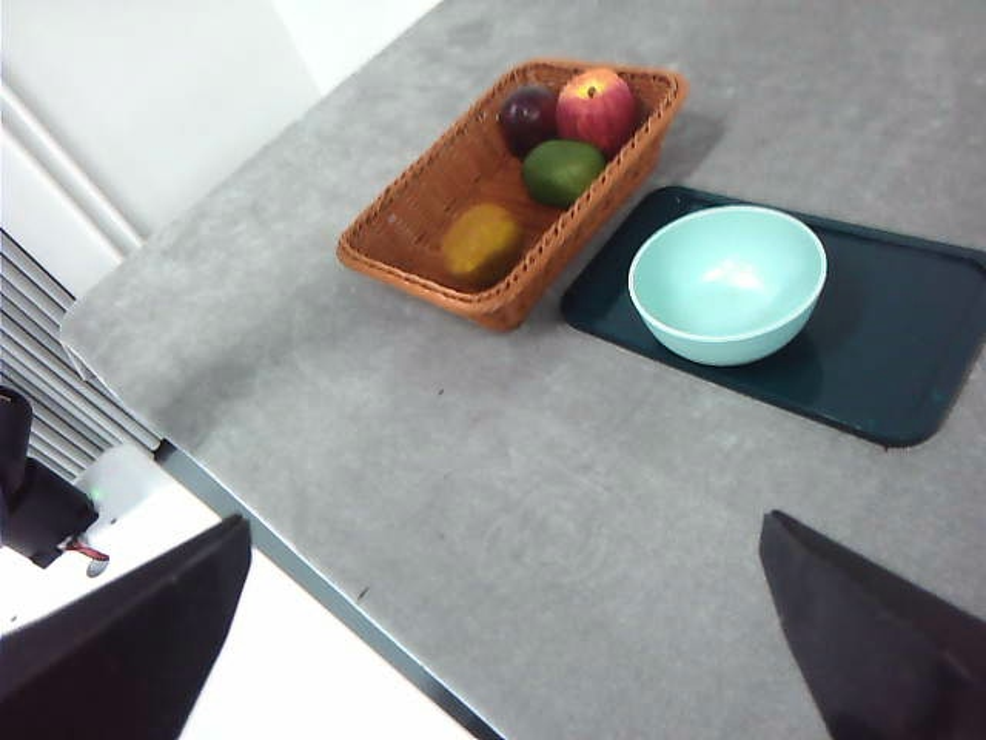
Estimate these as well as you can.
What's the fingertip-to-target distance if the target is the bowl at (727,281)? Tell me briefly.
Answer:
About 0.420 meters from the bowl at (727,281).
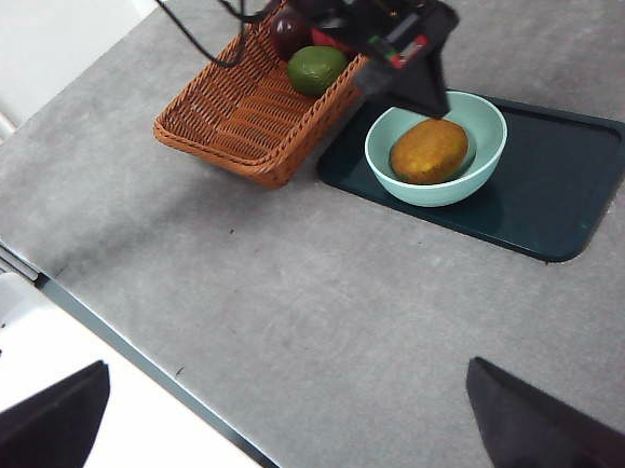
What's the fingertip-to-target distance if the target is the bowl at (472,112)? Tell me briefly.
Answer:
About 0.407 meters from the bowl at (472,112).
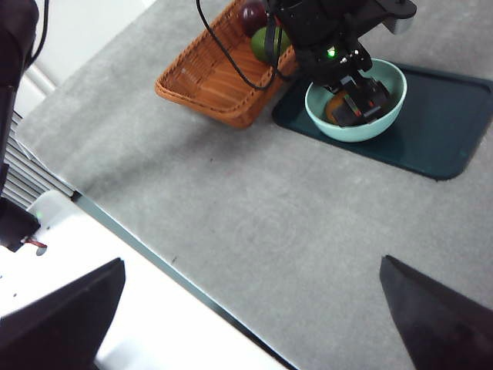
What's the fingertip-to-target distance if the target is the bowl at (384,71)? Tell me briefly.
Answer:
About 0.402 meters from the bowl at (384,71).
